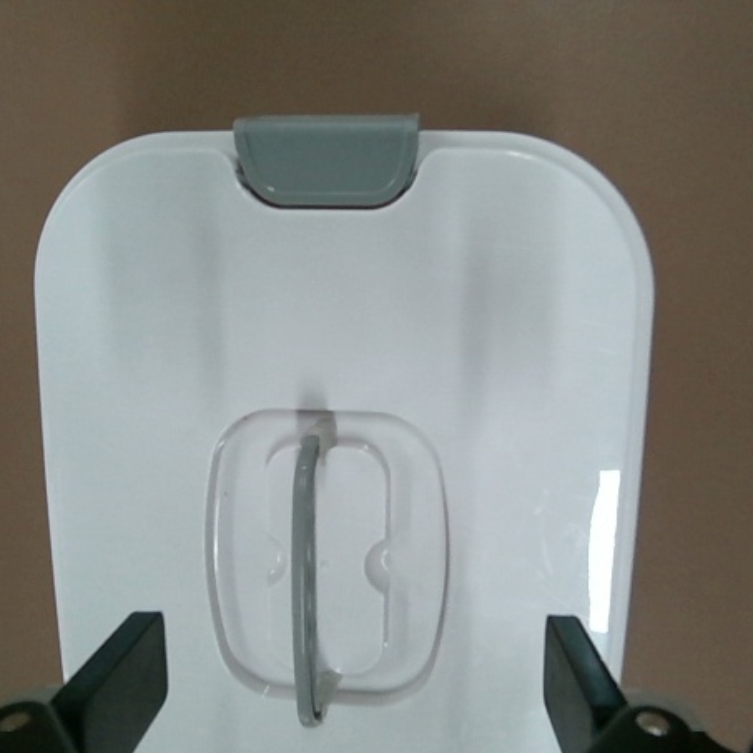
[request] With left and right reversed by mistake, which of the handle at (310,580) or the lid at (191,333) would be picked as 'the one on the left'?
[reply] The handle.
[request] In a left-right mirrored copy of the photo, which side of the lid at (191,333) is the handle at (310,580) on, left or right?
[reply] Left.
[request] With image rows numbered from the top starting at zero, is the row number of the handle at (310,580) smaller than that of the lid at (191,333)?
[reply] No.
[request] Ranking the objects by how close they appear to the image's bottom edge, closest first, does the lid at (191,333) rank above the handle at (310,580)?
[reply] No.
